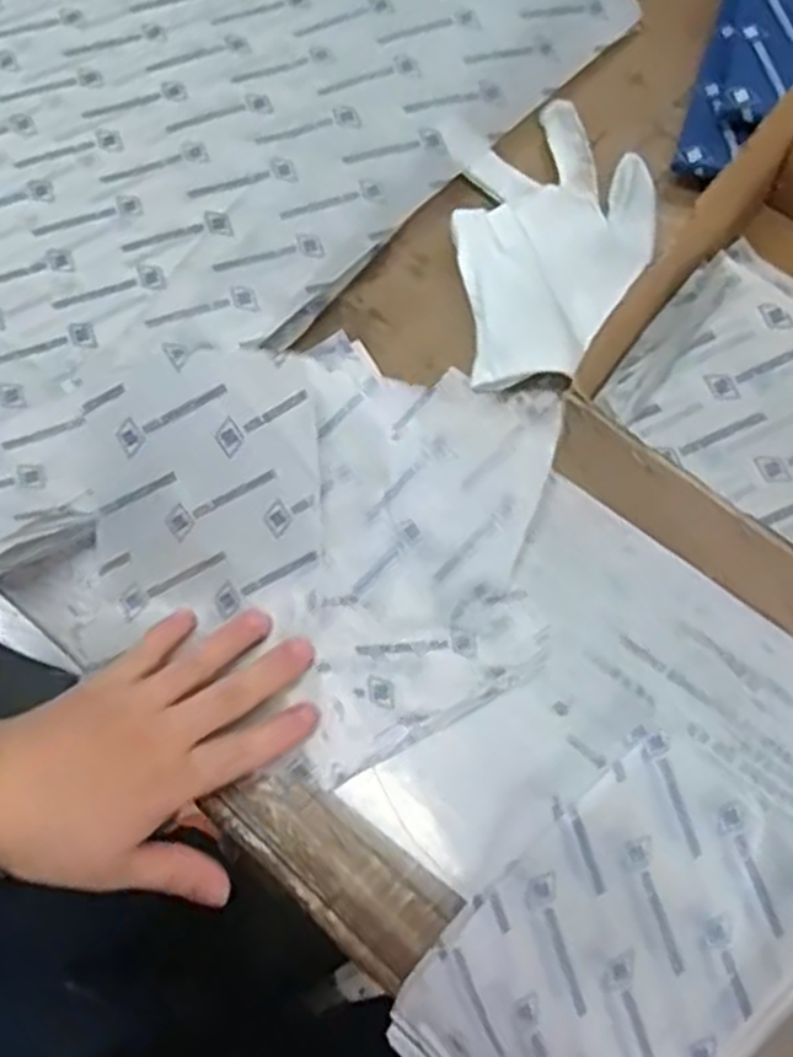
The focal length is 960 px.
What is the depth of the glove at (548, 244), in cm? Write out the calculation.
Endpoints: (554, 100), (552, 372)
Real size ≈ 14.8 cm
Size in the image = √((554 - 552)² + (372 - 100)²) = 272 px
Distance = focal length × real size / size in the image = 960 × 14.8 / 272 = 52.2 cm
